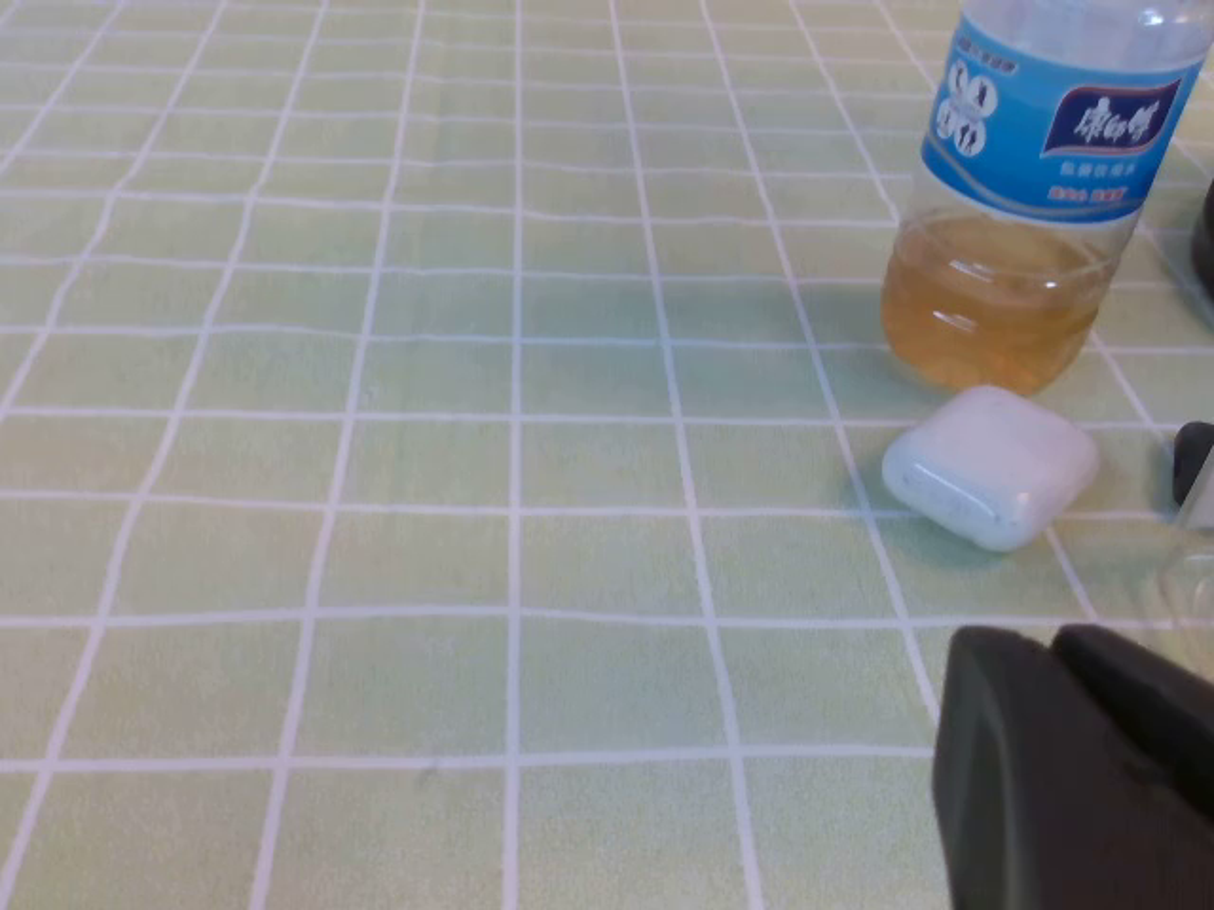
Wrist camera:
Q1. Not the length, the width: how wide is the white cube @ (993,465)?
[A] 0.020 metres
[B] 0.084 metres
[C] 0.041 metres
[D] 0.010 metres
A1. C

